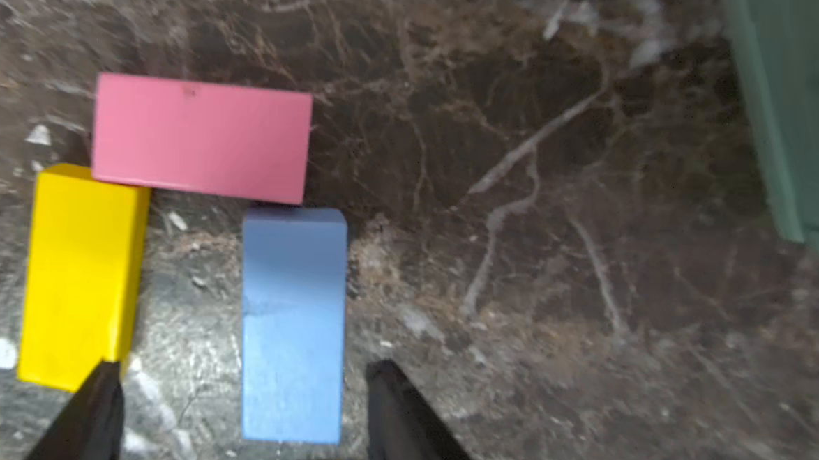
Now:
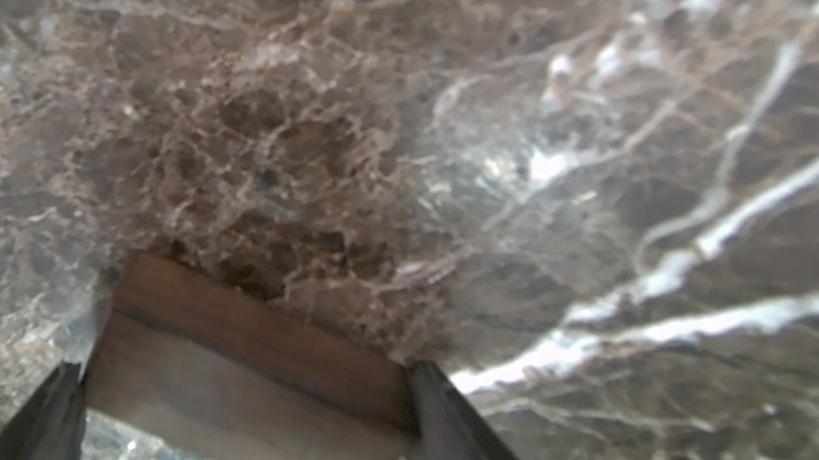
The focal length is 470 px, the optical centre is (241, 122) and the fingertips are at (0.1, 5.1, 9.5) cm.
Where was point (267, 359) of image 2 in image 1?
out of view
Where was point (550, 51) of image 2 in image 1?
out of view
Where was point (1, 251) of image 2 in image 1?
[515, 420]
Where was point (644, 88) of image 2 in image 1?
out of view
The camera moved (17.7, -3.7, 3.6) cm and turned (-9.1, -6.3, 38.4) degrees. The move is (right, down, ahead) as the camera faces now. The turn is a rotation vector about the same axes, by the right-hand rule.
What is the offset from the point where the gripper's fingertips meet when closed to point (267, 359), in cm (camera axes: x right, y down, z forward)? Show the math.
In image 1: out of view, so can't triangulate
Estimated depth ≈ 8.8 cm
Right of the camera ≈ 0.5 cm
Down from the camera ≈ 4.2 cm
From the fingertips = (right, down, depth) - fingertips = (0.5, 4.2, 8.8) - (0.1, 5.1, 9.5) = (0.4, -0.9, -0.7) cm
Is that point where the fingertips would close? maybe
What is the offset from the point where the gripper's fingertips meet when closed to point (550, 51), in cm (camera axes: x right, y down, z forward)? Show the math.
In image 1: out of view, so can't triangulate
Estimated depth ≈ 8.1 cm
Right of the camera = (x - centre x) × depth / focal length = (550 - 241) × 8.1 / 470 = 5.3 cm
Down from the camera = (y - centre y) × depth / focal length = (51 - 122) × 8.1 / 470 = -1.2 cm
From the fingertips = (right, down, depth) - fingertips = (5.3, -1.2, 8.1) - (0.1, 5.1, 9.5) = (5.2, -6.3, -1.4) cm
Is that point where the fingertips would close? no
